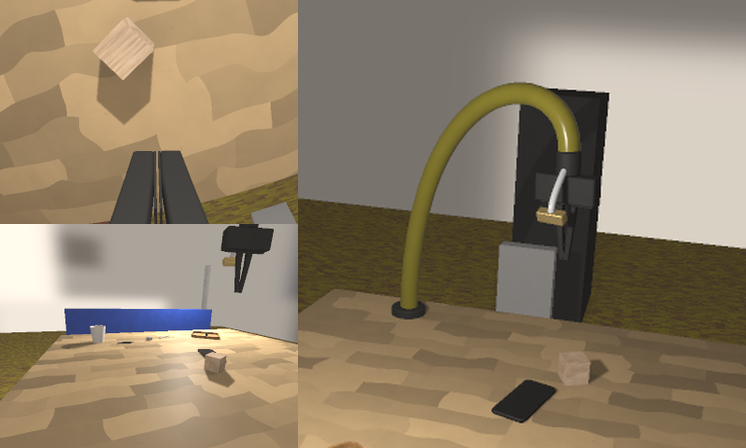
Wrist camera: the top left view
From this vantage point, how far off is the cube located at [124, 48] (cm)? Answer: 30.7
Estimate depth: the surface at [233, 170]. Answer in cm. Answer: 44.0
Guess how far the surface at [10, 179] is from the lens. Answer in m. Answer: 0.479
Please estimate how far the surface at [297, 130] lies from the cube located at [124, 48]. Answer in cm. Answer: 32.0
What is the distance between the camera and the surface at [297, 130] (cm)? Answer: 40.1
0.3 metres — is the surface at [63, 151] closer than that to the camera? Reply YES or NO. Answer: NO
